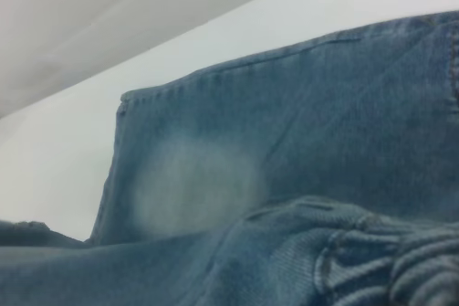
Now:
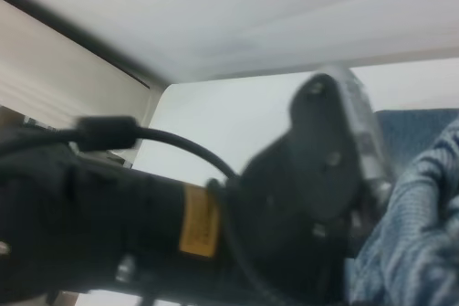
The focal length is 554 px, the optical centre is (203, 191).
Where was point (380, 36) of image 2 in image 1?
[151, 32]
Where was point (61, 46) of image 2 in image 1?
out of view
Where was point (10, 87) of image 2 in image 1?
out of view
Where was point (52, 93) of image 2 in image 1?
out of view
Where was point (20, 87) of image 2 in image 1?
out of view
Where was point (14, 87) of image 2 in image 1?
out of view
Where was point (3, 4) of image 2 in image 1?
out of view
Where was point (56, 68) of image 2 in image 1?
out of view
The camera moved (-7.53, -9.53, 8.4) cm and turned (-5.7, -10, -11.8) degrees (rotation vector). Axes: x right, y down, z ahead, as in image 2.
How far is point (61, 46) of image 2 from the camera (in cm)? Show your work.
Same point in image 1: out of view, so can't triangulate
Estimated depth ≈ 88.9 cm
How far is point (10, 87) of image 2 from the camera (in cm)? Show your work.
Same point in image 1: out of view, so can't triangulate
Estimated depth ≈ 85.8 cm
